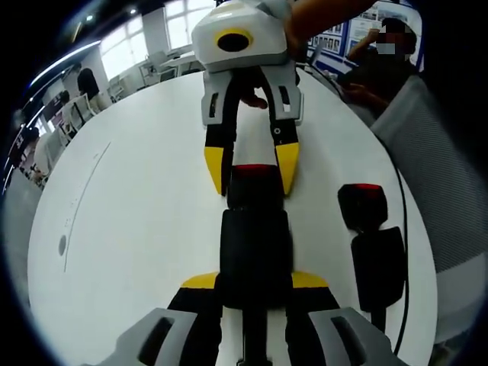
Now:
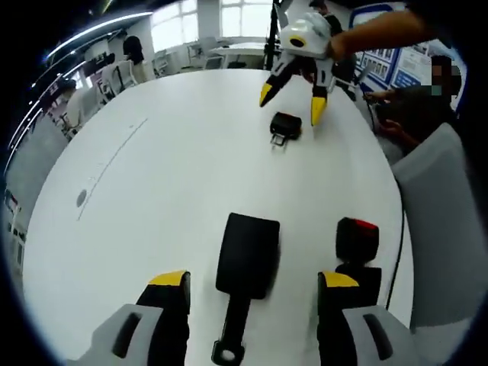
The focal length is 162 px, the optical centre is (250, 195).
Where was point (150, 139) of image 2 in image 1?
[116, 162]
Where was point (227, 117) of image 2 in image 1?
[189, 119]
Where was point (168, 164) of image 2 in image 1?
[138, 182]
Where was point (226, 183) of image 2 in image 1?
[203, 184]
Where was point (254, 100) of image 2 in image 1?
hidden
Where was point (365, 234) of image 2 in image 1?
[371, 197]
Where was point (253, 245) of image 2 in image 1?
[253, 243]
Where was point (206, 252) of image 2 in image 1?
[202, 267]
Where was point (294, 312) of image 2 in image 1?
hidden
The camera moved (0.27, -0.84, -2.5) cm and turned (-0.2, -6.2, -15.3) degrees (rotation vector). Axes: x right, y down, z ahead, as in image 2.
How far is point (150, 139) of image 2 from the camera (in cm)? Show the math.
Same point in image 1: (116, 162)
Lens distortion: too large to triangulate
Estimated depth ≈ 26.9 cm
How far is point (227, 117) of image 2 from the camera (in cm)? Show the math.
Same point in image 1: (189, 119)
Lens distortion: too large to triangulate
Estimated depth ≈ 30.0 cm
